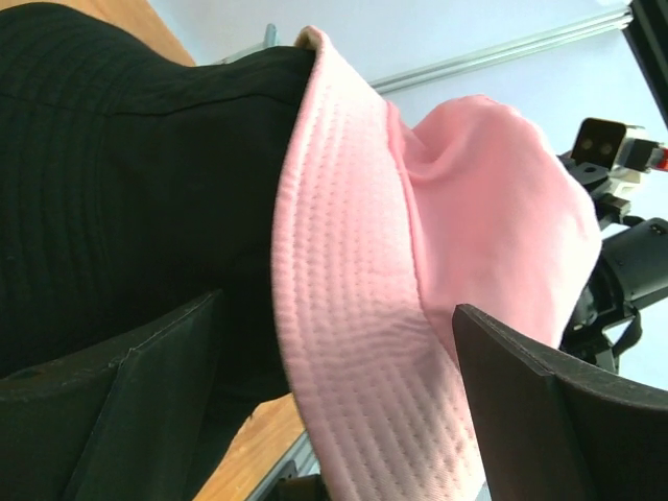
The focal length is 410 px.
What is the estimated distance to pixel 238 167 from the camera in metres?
0.147

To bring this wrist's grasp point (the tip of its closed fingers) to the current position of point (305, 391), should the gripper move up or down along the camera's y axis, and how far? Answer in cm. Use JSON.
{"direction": "down", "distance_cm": 2.1}

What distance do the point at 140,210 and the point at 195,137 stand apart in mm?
34

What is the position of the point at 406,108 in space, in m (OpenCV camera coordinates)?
(0.161, -0.356, 0.990)

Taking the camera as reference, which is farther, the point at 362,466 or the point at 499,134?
the point at 499,134

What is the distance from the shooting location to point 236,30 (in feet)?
2.410

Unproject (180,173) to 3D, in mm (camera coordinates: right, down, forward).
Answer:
(-59, -30, 150)

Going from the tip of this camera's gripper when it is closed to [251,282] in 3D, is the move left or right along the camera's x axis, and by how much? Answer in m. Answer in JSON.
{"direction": "left", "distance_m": 0.030}

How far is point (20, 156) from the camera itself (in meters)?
0.143

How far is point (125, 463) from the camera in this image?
82 millimetres

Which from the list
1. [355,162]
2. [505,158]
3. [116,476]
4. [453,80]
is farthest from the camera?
[453,80]

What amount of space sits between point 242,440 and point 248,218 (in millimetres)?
478

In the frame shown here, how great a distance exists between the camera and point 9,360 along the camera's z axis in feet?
0.445

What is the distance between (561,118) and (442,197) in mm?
955

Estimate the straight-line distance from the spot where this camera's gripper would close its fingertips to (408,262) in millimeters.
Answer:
30

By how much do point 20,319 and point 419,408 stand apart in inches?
5.38

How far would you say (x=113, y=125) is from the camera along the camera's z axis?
157 millimetres

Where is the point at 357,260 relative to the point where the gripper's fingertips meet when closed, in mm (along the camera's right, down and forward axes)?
(6, -16, -12)

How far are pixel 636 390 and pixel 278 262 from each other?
0.090m

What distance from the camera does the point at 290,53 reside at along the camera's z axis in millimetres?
175

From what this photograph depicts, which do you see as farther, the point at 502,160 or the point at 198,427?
the point at 502,160

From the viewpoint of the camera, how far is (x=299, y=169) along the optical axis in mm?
133

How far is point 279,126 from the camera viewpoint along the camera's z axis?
0.152 metres

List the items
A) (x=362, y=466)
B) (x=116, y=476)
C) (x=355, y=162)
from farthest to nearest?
(x=355, y=162)
(x=362, y=466)
(x=116, y=476)

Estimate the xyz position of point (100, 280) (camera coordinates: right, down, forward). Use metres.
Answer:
(-0.086, 0.009, 0.145)

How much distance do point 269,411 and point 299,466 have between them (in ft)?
0.424

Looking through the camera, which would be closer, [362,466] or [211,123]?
[362,466]
